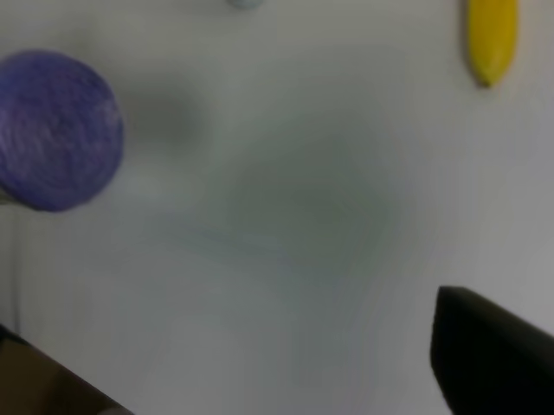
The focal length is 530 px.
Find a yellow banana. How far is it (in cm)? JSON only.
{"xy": [491, 17], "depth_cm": 36.9}
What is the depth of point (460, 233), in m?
0.358
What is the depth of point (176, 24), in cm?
51.9
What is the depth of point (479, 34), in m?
0.375
